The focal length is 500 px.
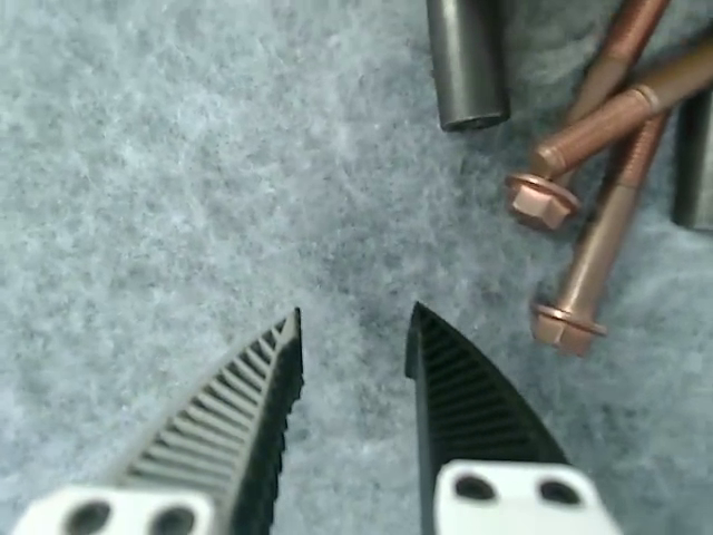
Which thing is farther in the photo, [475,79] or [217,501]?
[475,79]

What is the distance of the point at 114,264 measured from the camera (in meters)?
0.145

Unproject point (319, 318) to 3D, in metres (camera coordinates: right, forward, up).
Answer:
(-0.010, 0.142, -0.014)

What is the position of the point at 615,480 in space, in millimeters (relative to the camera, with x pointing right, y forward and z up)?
(72, 140, -58)

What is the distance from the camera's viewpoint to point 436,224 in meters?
0.139

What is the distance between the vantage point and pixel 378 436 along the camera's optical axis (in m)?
0.143

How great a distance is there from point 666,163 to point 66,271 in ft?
0.551

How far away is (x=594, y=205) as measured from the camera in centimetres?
13.4

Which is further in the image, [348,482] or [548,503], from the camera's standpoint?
[348,482]

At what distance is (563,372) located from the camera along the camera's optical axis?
0.140m

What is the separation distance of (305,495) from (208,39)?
131mm

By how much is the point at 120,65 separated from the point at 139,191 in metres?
0.034

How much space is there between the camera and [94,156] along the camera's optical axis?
142 millimetres

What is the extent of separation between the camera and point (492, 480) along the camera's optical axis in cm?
7.5

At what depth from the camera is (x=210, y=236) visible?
0.143 m

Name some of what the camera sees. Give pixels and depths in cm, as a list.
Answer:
- sleeve (469, 56): 12.5 cm

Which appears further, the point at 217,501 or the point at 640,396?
the point at 640,396
